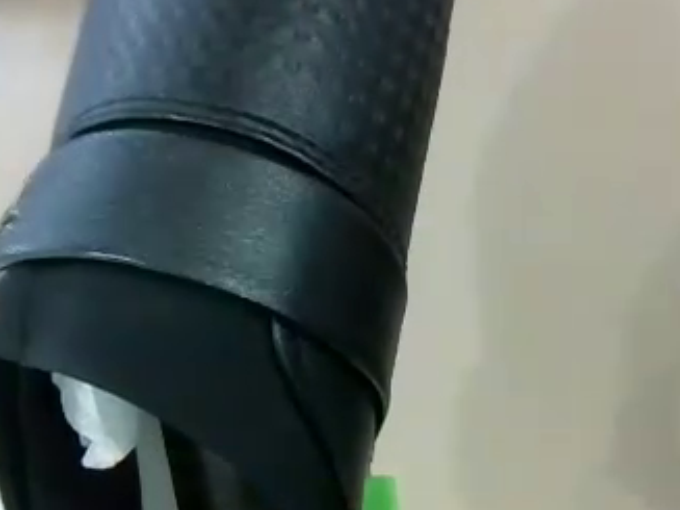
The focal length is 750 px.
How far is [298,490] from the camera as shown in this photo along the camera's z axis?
0.299 feet

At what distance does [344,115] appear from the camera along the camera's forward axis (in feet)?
0.341

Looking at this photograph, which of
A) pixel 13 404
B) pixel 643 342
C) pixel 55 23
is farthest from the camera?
pixel 55 23

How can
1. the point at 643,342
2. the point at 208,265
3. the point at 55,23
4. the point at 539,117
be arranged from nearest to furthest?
1. the point at 208,265
2. the point at 643,342
3. the point at 539,117
4. the point at 55,23

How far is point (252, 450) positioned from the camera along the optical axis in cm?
8.8

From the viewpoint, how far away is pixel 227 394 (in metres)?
0.087

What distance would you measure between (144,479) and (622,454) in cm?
27.0

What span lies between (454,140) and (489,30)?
0.063m

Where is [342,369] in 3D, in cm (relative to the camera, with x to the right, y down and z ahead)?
(0.0, 1.5, 9.7)

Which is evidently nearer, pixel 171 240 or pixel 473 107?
pixel 171 240

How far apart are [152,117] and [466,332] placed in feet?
0.964

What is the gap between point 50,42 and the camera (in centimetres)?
55.8

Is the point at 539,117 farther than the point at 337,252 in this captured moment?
Yes

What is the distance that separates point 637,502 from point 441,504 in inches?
3.90

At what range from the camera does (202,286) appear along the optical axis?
0.287 ft

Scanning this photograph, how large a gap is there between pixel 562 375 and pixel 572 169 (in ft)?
0.327

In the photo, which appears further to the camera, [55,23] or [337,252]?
[55,23]

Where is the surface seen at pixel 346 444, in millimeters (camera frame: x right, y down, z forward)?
(1, 25, 97)

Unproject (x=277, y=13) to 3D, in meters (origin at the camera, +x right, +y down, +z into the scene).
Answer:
(-0.009, -0.034, 0.104)

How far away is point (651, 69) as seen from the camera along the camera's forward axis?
0.342 m

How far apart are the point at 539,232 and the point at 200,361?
0.298m

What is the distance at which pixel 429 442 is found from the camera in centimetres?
37.3

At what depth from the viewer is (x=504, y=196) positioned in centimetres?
37.1
